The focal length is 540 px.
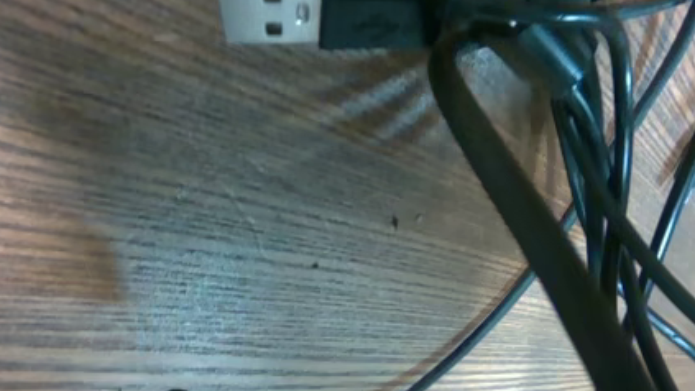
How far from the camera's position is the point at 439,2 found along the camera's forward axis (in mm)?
83

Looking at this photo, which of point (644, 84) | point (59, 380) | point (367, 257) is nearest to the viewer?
point (59, 380)

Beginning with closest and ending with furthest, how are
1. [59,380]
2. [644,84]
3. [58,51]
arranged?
1. [58,51]
2. [59,380]
3. [644,84]

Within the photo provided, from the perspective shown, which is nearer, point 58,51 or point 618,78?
point 58,51

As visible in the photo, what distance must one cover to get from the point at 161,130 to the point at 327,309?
0.07 meters

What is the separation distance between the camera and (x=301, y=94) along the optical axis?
3.85 inches

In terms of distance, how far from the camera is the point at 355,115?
0.349 feet

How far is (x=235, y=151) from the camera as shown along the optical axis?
9.7 centimetres

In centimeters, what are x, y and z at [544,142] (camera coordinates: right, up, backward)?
(5.5, 1.5, -14.5)

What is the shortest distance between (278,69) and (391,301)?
7.9cm

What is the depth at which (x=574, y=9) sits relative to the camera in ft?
0.32

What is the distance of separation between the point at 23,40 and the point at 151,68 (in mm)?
16

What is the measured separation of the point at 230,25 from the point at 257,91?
1.2 centimetres

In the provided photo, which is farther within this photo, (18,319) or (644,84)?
(644,84)

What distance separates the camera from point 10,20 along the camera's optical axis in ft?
0.23

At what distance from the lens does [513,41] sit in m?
0.09

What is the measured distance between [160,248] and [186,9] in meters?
0.04

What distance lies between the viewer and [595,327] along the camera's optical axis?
0.06 meters

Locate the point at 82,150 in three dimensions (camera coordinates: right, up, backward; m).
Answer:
(-0.039, 0.007, -0.084)

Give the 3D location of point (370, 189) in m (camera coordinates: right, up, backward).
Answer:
(0.005, 0.001, -0.120)

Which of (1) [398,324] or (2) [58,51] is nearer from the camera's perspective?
(2) [58,51]

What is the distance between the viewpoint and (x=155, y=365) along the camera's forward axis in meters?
0.12

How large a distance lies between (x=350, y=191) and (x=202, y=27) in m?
0.05
